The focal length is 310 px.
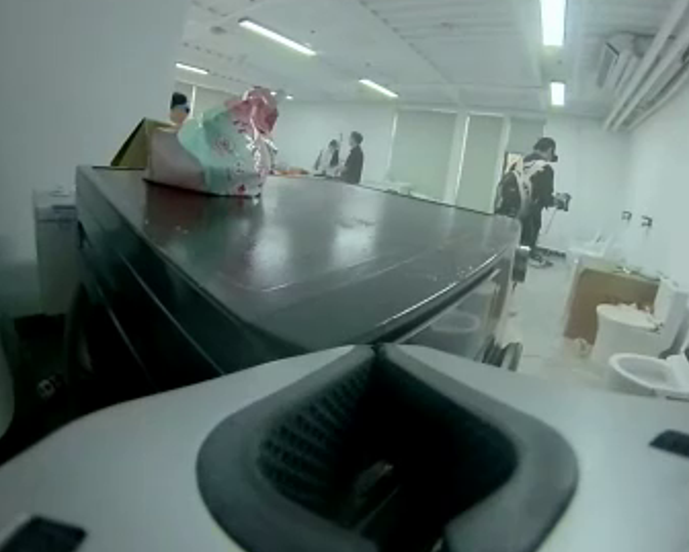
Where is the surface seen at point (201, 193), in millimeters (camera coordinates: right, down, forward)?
(-188, -100, 379)

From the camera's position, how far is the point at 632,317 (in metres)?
1.906

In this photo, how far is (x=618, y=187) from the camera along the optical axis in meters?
3.605

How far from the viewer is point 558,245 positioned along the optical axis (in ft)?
14.268

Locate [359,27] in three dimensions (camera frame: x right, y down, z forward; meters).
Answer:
(0.143, -3.055, 3.037)

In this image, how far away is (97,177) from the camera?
32.4 centimetres

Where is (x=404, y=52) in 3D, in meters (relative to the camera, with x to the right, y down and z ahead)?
(0.835, -3.135, 3.561)

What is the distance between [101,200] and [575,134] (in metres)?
5.601

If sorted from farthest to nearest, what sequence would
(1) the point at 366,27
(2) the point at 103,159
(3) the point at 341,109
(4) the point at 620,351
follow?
1. (3) the point at 341,109
2. (1) the point at 366,27
3. (4) the point at 620,351
4. (2) the point at 103,159

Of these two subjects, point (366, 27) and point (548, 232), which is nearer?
point (366, 27)

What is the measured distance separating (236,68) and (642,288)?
5652mm

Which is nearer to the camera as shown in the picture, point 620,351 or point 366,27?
point 620,351

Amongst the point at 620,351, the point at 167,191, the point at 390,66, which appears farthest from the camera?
the point at 390,66

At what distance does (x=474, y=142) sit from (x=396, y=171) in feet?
4.358

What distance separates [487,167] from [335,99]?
265.7 cm

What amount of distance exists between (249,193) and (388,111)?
4.510 m

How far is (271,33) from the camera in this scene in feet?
9.905

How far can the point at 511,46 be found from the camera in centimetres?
271.9

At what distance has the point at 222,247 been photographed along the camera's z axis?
0.636 ft

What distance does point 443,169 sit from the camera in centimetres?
434.1

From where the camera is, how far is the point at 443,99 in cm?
401.0

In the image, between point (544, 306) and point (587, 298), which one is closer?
point (587, 298)

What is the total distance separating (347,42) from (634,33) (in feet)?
11.784
